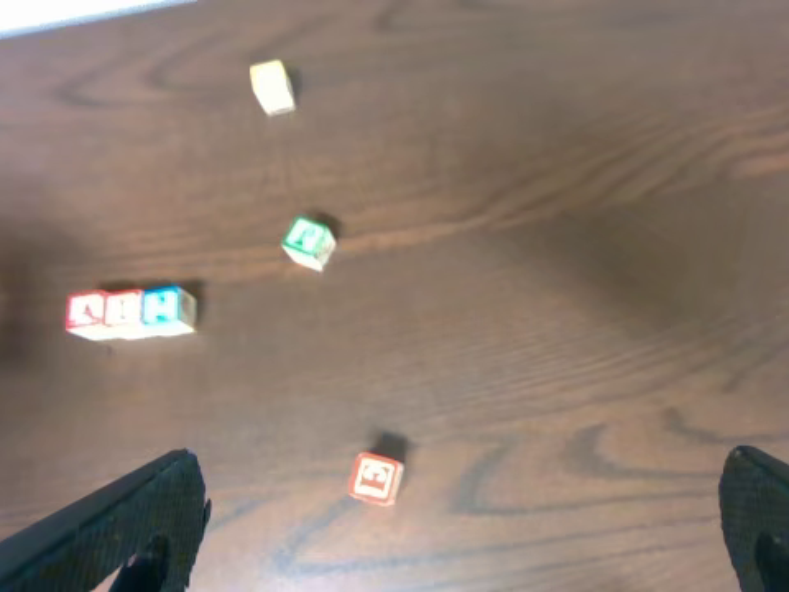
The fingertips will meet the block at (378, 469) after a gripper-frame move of 5.6 cm left, 19.9 cm down and 22.0 cm forward.
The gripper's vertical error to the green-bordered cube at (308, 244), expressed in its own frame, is 7.3 cm down.
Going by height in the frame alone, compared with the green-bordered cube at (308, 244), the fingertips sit lower.
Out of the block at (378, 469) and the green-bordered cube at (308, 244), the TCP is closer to the block.
